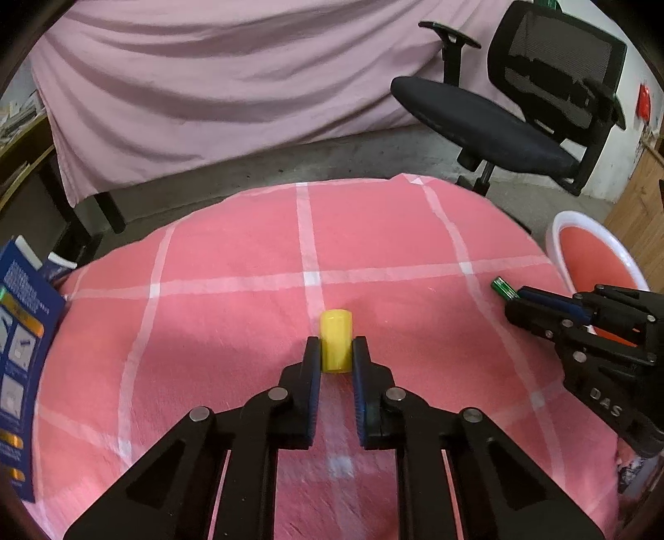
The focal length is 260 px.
Query: Could you estimate how far the point at (263, 360) is from the camera (inches)? Use a full sentence.
Result: In this image, the depth of the point at (263, 360) is roughly 4.5 inches.
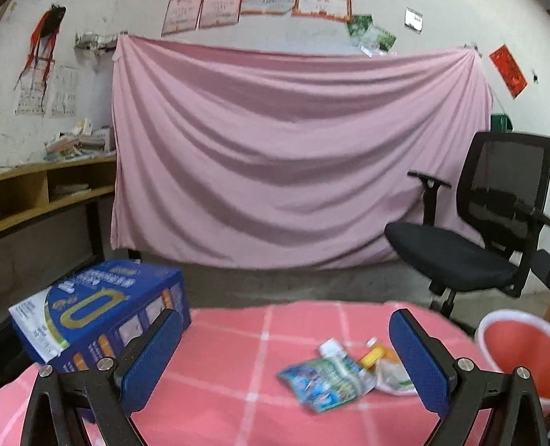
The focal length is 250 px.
Query: Could you estimate how far the point at (236, 81) is from the camera (inches)? Use a full sentence.
Result: In this image, the depth of the point at (236, 81) is roughly 35.2 inches.
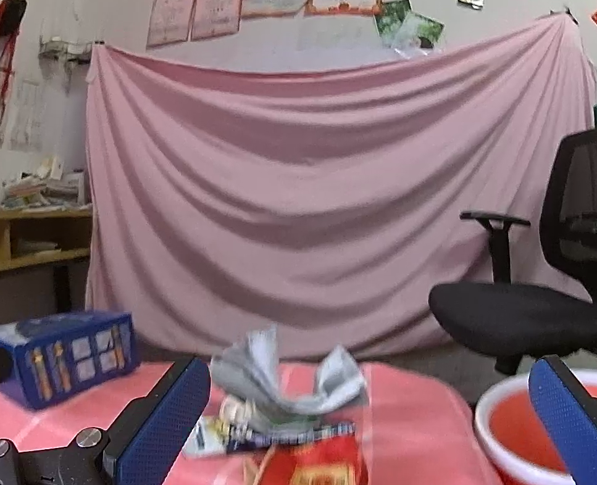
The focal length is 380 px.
Query: Could you estimate how far the point at (498, 142) is from the camera (inches)? Use a full sentence.
Result: In this image, the depth of the point at (498, 142) is roughly 44.0 inches.
